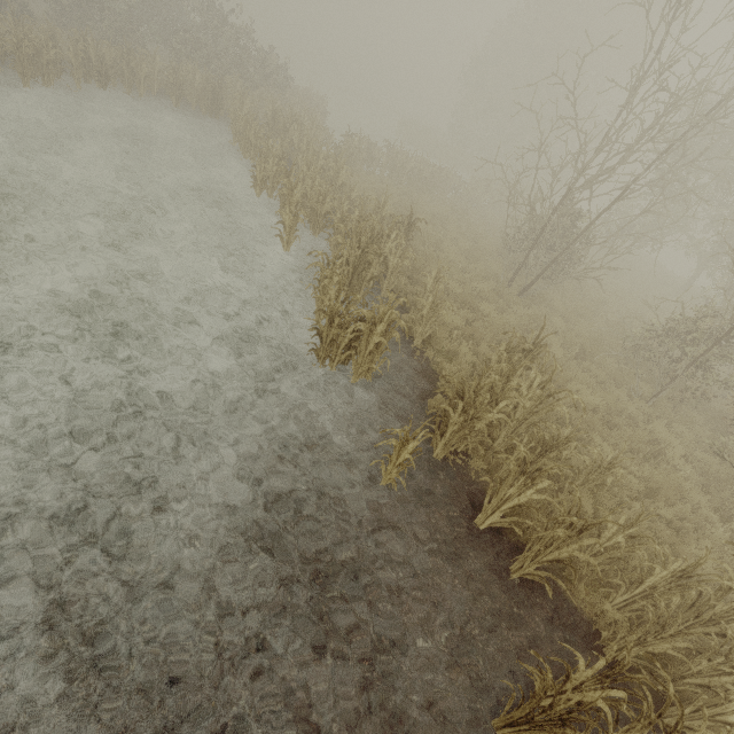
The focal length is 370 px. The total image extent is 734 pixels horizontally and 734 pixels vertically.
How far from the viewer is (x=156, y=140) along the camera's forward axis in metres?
14.0

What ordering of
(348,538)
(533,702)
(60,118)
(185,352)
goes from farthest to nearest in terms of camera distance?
(60,118), (185,352), (348,538), (533,702)

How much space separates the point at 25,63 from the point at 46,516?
17.7 metres

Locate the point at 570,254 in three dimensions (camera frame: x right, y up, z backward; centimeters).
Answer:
(832, 462, -1501)

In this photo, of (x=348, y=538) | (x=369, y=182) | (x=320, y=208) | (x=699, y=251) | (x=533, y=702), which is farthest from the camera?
(x=699, y=251)

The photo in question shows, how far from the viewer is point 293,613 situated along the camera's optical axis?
3.95 metres

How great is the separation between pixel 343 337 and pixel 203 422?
8.93 feet

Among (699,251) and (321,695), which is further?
(699,251)

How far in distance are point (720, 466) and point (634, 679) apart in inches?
320

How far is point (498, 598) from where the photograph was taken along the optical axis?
15.6 feet

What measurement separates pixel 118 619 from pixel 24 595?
0.87 metres

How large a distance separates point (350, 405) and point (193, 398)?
8.44ft

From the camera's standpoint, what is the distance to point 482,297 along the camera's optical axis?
448 inches

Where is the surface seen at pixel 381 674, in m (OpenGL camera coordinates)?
(0.15, -3.17, -3.78)

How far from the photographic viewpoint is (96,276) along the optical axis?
7.14 meters

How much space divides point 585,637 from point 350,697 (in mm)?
3218

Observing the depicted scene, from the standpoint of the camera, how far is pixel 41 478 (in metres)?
4.19

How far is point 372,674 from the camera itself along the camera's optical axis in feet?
12.3

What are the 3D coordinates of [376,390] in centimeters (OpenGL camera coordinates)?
(19, -46, -714)

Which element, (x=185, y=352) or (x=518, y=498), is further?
(x=185, y=352)

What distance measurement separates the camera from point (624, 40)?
1330 inches

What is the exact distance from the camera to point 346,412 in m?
6.46

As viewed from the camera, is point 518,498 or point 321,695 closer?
point 321,695
